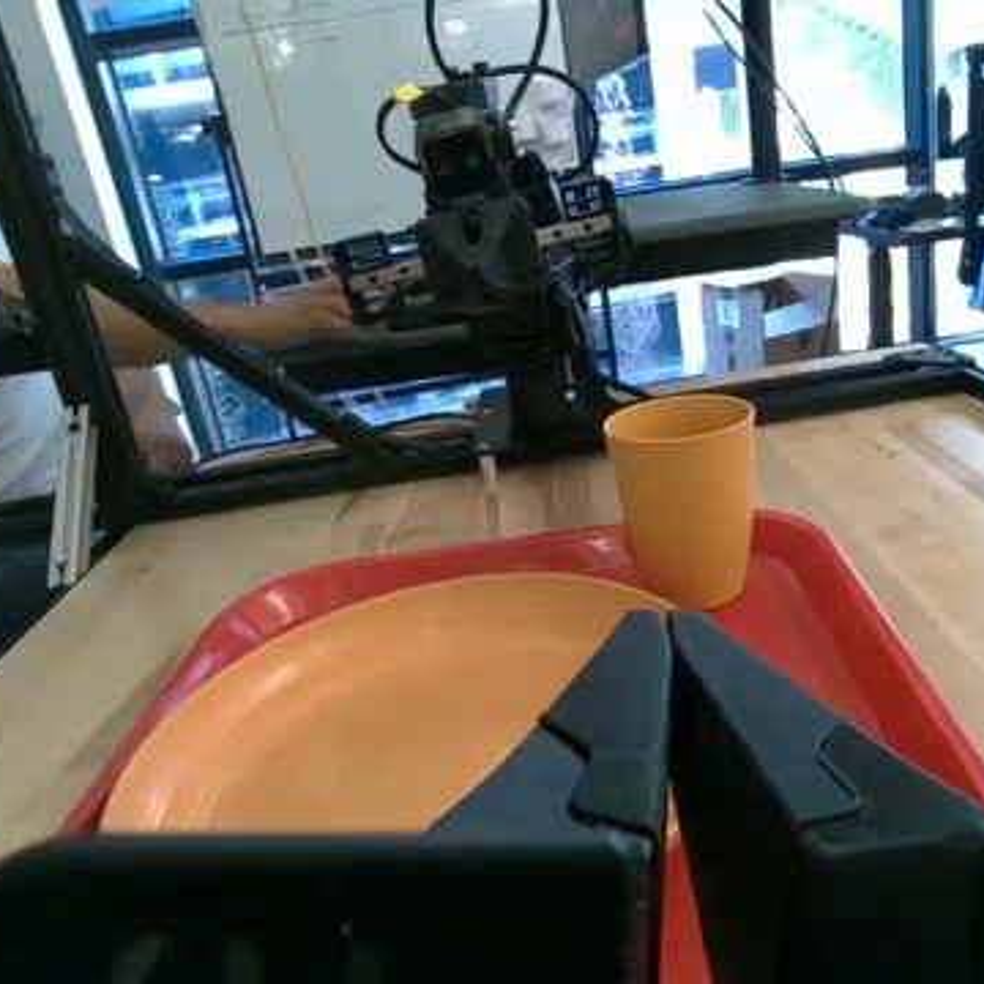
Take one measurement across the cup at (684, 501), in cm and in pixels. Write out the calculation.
Physical size ≈ 7.3 cm
Edge pixels: (621, 501), (755, 501)
Size in the image = 755 - 621 = 134 px
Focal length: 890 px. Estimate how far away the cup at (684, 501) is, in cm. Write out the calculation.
Distance = focal length · physical size / size in the image = 890 · 7.3 / 134 = 48.5 cm
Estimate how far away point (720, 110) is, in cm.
335.5
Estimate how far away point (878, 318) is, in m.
2.82
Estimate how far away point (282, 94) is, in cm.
293.7
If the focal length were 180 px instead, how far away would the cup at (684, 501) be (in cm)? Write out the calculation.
Distance = focal length · physical size / size in the image = 180 · 7.3 / 134 = 9.8 cm
